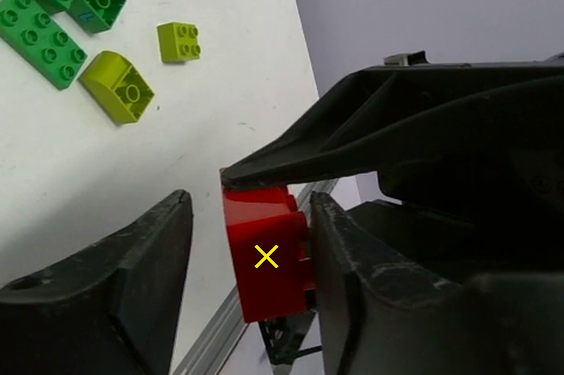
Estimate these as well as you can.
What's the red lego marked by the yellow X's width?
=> Approx. 2.3 cm.
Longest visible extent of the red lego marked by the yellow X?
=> Approx. 4.2 cm.
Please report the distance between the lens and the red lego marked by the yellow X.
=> Approx. 13.2 cm.
